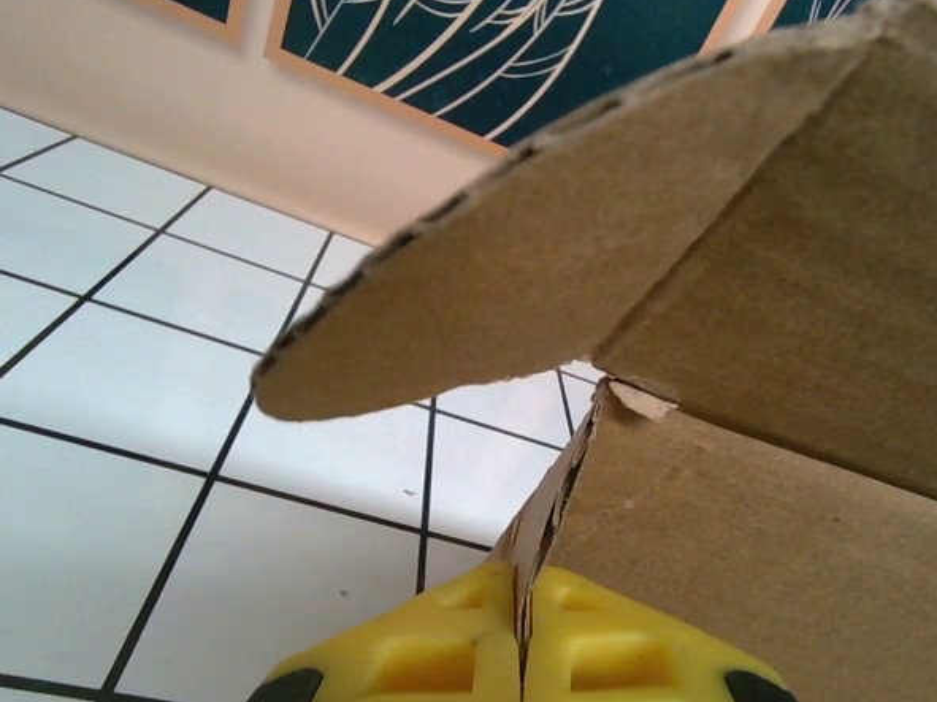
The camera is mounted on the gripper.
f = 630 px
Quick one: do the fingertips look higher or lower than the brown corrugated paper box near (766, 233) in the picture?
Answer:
lower
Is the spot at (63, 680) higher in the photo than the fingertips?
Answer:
no
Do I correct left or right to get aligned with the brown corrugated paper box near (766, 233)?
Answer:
right
